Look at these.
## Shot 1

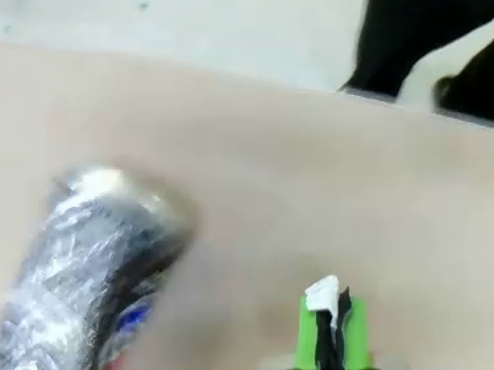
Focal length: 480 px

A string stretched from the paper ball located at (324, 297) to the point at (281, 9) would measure 111 centimetres.
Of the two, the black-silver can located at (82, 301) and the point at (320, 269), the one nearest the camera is the black-silver can located at (82, 301).
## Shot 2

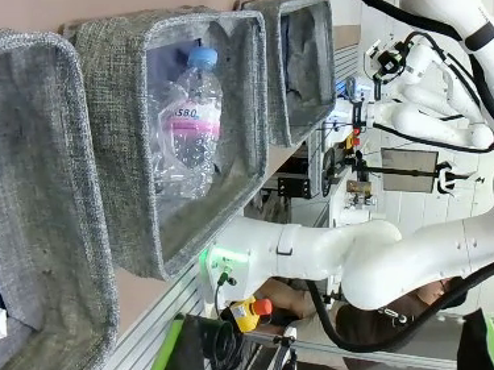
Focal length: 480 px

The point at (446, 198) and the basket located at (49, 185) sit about 346 centimetres from each other.
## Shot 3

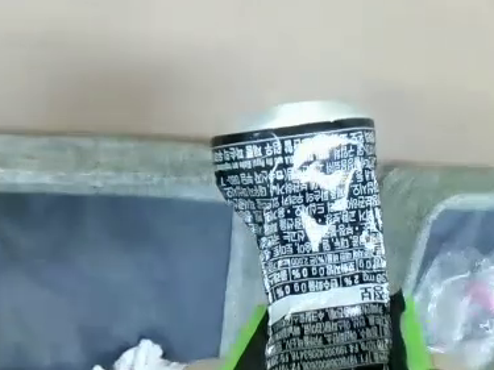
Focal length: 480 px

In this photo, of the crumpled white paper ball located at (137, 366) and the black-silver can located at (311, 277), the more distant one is the crumpled white paper ball.
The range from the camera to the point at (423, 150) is 39 centimetres.
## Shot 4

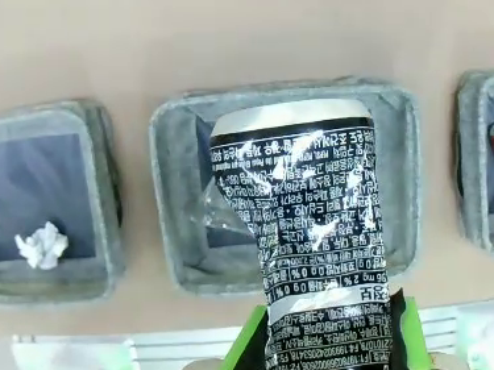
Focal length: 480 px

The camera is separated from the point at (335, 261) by 13 centimetres.
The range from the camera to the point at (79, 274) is 60 centimetres.
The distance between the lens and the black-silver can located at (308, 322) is 14 centimetres.
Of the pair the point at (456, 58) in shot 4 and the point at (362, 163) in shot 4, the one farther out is the point at (456, 58) in shot 4.
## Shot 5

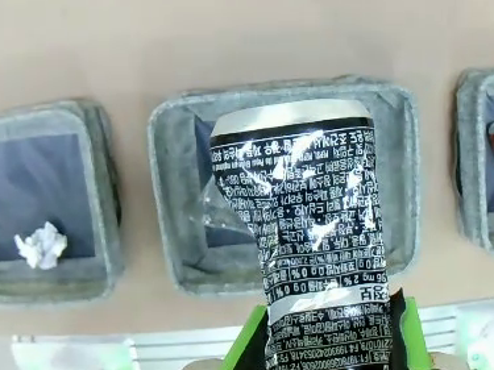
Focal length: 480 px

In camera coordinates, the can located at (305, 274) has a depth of 14 centimetres.
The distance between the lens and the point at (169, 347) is 79 centimetres.
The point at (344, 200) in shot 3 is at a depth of 12 centimetres.
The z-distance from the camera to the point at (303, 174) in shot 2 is 208 centimetres.
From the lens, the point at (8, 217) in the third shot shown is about 29 centimetres away.
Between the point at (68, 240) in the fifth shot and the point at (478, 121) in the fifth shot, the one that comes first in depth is the point at (478, 121) in the fifth shot.
